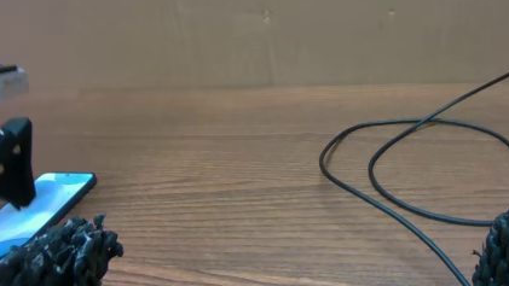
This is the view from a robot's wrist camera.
distance camera the phone at (13, 226)
I need it in centimetres.
Answer:
38.5
How far does the phone at (13, 226) sit to either side of the jaws, in centimetres?
Answer:
left: 28.1
